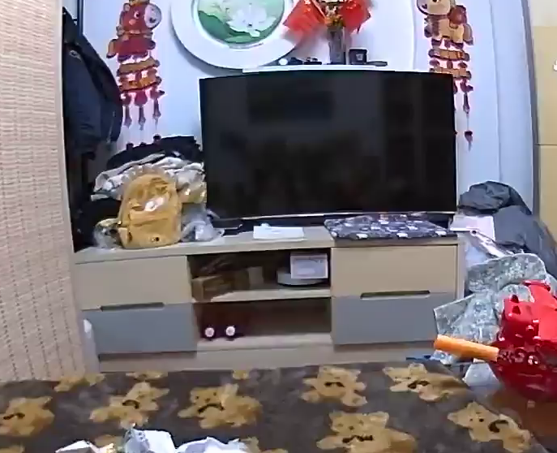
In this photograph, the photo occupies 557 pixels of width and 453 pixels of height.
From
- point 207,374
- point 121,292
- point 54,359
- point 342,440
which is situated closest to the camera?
point 342,440

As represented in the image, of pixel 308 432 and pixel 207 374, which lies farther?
pixel 207 374

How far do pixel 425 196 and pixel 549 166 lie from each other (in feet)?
1.856

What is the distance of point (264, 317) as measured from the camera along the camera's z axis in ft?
6.240

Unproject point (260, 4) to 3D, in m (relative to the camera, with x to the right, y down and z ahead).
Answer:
(-0.089, -1.061, 2.207)

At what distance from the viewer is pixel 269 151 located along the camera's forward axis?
82.87 inches

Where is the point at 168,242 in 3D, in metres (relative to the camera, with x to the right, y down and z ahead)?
(-0.406, 0.050, 1.825)

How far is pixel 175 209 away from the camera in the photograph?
188.8cm

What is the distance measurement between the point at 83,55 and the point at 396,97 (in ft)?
4.541

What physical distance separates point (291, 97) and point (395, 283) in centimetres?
90.6

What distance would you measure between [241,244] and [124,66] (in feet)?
3.704

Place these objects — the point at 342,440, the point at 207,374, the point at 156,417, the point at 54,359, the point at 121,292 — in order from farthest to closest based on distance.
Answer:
1. the point at 121,292
2. the point at 54,359
3. the point at 207,374
4. the point at 156,417
5. the point at 342,440

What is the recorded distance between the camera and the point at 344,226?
190.8 cm

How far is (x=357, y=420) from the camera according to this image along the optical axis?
582mm

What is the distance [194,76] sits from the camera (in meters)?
2.242

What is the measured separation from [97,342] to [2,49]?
115.3 cm

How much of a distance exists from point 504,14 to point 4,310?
2430mm

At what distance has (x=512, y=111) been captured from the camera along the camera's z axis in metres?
2.192

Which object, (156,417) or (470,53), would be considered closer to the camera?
(156,417)

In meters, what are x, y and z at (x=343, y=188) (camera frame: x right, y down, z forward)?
(0.271, -0.163, 2.108)

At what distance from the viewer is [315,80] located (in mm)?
2100

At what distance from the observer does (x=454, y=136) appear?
209.8cm

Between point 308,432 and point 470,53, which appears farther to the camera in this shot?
point 470,53
